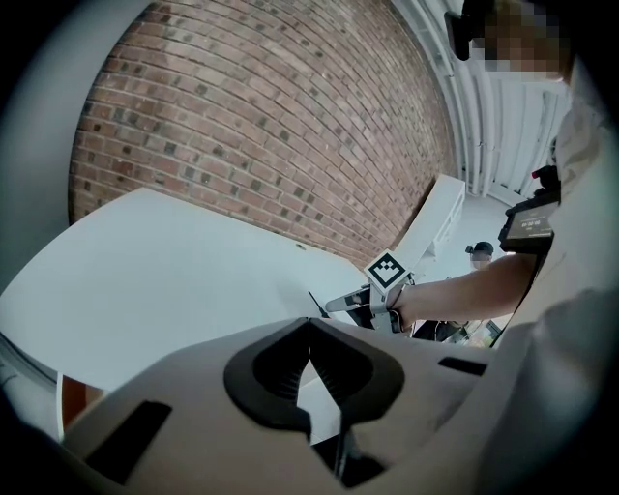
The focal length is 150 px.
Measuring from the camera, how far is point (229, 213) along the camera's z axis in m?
0.583

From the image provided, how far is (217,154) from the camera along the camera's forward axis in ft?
1.451

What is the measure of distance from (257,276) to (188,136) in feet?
1.828

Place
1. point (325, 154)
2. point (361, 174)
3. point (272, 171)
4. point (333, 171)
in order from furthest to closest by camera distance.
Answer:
point (361, 174), point (333, 171), point (325, 154), point (272, 171)

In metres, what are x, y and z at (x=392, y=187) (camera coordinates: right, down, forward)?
(0.625, -0.455, 0.947)

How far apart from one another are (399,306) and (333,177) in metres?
0.679

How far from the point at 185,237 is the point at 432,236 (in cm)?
163.0

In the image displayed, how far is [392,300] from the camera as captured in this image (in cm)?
23.9

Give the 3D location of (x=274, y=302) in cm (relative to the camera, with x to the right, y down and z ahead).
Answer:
(-7.7, 12.4, 32.2)

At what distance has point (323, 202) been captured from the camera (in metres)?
0.770

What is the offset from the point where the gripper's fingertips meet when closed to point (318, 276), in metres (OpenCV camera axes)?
(0.036, 0.059, 0.457)

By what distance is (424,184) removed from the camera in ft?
3.700

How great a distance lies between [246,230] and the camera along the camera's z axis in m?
0.572

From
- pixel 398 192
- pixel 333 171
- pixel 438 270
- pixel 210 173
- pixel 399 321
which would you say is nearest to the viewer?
pixel 399 321

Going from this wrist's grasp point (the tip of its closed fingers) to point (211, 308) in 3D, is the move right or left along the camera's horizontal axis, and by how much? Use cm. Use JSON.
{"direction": "left", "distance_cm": 17.5}

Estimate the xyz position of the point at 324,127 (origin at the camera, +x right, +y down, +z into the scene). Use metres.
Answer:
(0.077, -0.553, 0.551)

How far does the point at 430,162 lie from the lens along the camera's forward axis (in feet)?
3.345

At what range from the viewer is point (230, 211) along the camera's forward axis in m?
0.581

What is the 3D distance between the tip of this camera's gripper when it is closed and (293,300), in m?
0.271

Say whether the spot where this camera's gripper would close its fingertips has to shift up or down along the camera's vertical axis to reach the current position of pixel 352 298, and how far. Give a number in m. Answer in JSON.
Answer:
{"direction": "down", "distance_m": 0.052}

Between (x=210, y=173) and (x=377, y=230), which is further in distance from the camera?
(x=377, y=230)

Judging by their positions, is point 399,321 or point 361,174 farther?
point 361,174

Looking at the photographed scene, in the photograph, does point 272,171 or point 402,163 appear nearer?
point 272,171

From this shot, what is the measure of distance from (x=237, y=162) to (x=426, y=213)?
1542 mm

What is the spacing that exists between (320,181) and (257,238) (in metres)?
0.418

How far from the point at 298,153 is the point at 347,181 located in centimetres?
32.8

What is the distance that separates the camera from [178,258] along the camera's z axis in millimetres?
257
